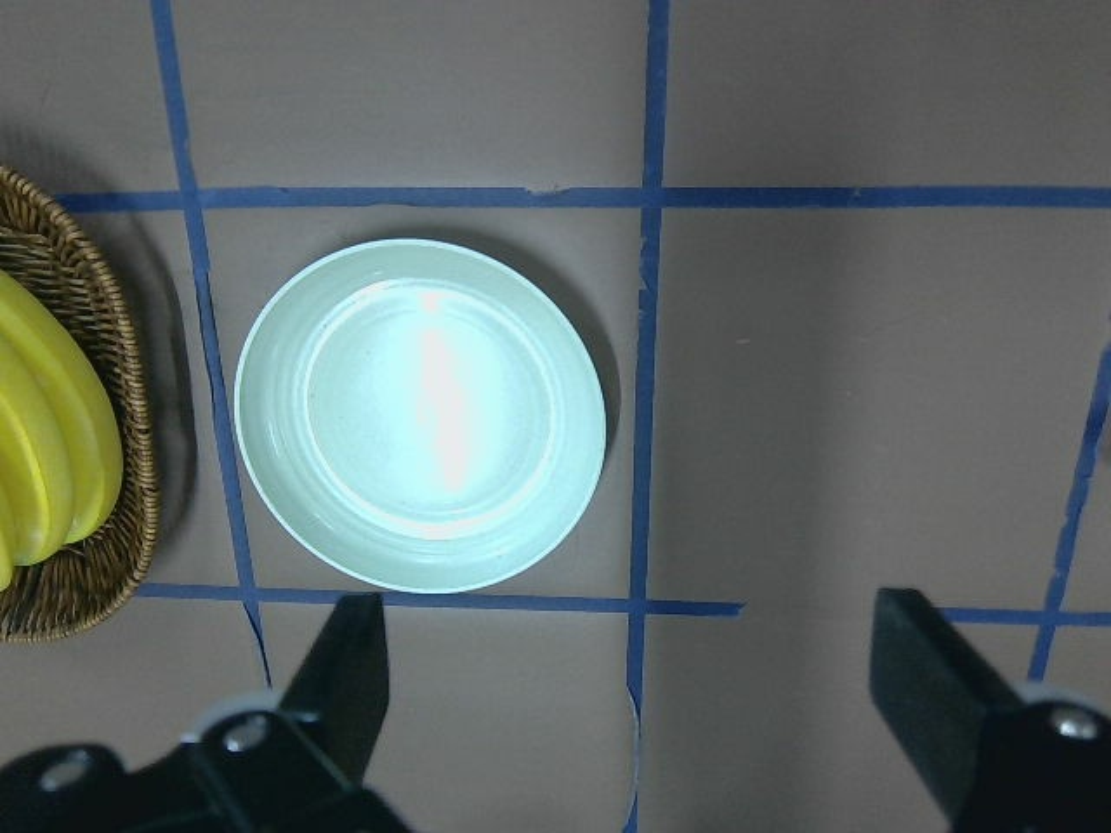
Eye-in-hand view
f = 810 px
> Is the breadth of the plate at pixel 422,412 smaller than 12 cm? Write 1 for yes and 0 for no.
0
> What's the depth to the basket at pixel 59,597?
48 cm
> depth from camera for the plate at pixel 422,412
44 cm
